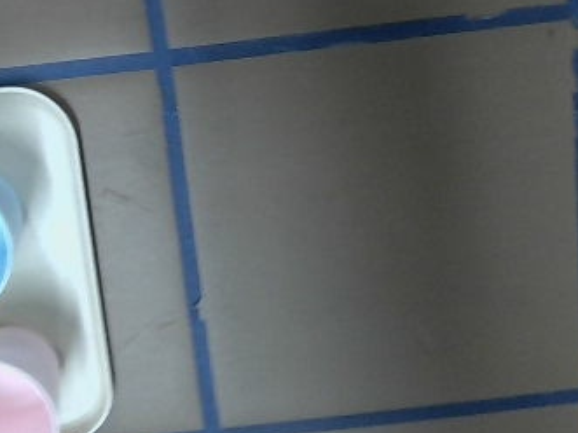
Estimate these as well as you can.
Range to the spot at (549, 320)? I need it in cm. A rough figure will do. Number only.
Answer:
52
How far is the spot at (419, 304) from me, looking through this camera? I need it in cm. A rough figure will do. Number only.
Answer:
50
Would you say the spot at (392, 98) lies more than 20 cm from where the camera is? Reply YES or NO.
Answer:
YES
Find the depth of the spot at (240, 164). I need it in cm. A rough figure will do. Number only.
Answer:
46
Find the depth of the spot at (268, 154). I need it in cm. A rough figure will do. Number only.
Answer:
46
Report the depth value at the spot at (502, 135). I need it in cm. A rough figure will do. Number only.
Answer:
48
i need the depth for the spot at (458, 35)
I need it in cm. A rough figure will do. Number only.
Answer:
47
